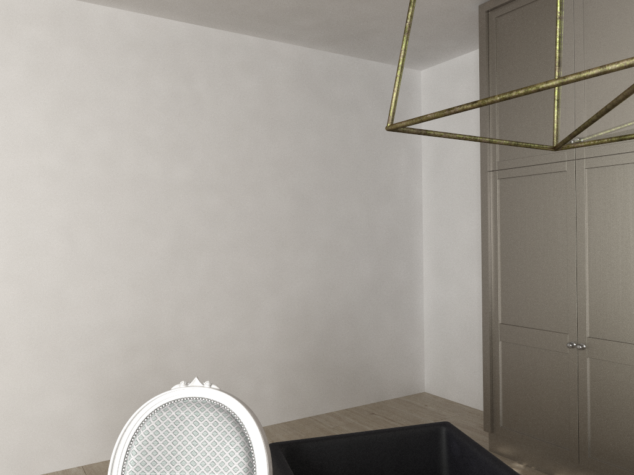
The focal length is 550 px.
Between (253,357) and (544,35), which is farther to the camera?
(253,357)

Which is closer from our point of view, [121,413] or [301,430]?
[121,413]

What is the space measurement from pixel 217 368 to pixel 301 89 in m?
1.80

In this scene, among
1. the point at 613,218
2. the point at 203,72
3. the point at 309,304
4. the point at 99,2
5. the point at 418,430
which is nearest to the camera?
the point at 418,430

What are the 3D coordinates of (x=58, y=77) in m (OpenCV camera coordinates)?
(-1.29, -0.80, 2.75)

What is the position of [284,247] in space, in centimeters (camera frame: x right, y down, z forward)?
(-20, 6, 343)

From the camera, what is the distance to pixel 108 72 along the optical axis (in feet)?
9.43

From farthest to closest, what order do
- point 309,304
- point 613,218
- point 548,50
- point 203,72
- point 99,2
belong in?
point 309,304
point 203,72
point 99,2
point 548,50
point 613,218

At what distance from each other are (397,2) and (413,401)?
257cm

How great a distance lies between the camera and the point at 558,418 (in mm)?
2572

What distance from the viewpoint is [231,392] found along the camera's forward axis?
3234 millimetres

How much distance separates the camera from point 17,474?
8.67 feet

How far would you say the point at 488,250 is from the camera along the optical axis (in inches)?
113

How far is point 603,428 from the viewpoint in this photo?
2388 mm

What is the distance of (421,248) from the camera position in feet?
13.3

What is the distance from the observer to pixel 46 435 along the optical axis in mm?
2708

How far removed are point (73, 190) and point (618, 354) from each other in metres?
2.65

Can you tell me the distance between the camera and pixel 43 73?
8.90 ft

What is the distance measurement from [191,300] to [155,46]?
4.66 feet

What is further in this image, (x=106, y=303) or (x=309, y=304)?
(x=309, y=304)

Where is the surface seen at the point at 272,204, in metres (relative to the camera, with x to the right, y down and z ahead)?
(-0.28, -0.20, 3.39)

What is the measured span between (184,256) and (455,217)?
72.9 inches

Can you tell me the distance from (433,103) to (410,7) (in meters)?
3.50
